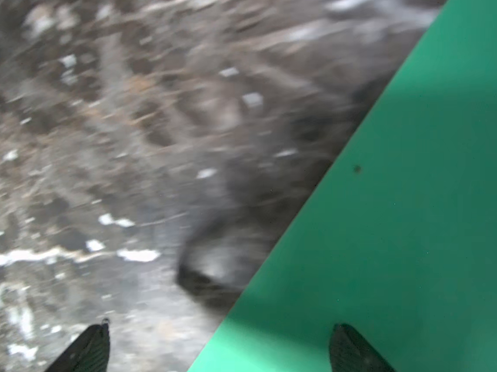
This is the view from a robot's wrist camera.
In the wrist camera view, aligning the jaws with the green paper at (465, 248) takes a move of 0.072 m to the right and 0.031 m up.
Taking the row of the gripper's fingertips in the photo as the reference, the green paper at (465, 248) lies above it.
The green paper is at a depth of 0.084 m.
